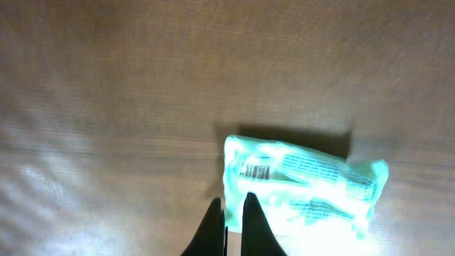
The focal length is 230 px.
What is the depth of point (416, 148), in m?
0.192
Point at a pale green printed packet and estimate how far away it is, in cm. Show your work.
Pixel: (318, 192)
Edge pixels: (223, 181), (375, 202)
Apparent size = sqrt((375 - 223)^2 + (202 - 181)^2) = 153 px
Real size: about 11.6 cm
Distance from the camera = focal length * real size / apparent size = 230 * 11.6 / 153 = 17.4 cm
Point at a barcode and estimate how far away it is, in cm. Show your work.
Pixel: (253, 171)
Edge pixels: (242, 170), (269, 172)
Apparent size = sqrt((269 - 242)^2 + (172 - 170)^2) = 27 px
Real size: about 2.0 cm
Distance from the camera = focal length * real size / apparent size = 230 * 2.0 / 27 = 17.0 cm
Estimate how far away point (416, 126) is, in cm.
18.4
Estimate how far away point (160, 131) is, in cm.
18.0
